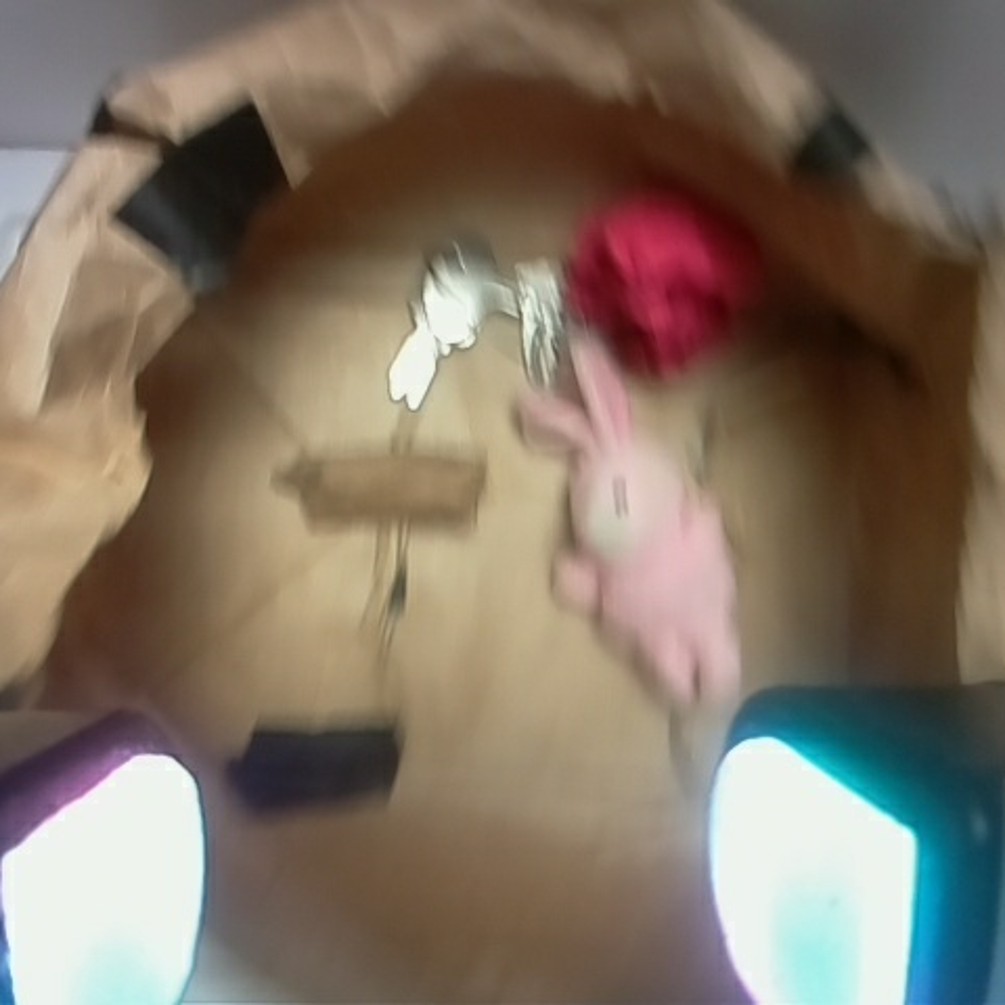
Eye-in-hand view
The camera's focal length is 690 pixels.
(1) Along its longest axis, how long is the wood chip? I need it in m.
Solution: 0.067
(2) Which has the larger depth value, the wood chip or the paper nest?
Solution: wood chip
(3) Checking: how far is the red crumpled ball from my camera right now? I need it in m.
Solution: 0.205
(4) Would the wood chip make it through a 0.05 metres-wide passage? (yes/no)
Solution: Yes.
(5) Say how far the paper nest at (28, 484) is from the wood chip at (390, 486). I need it in m.
Solution: 0.117
(6) Guess how far the pink bunny is from the lens. I need it in m.
Solution: 0.213
(7) How much distance lies between the keys at (457, 313) and the pink bunny at (648, 534), point to point? I need it in m.
Solution: 0.095
(8) Depth estimate for the keys, please. I need it in m.
Solution: 0.230
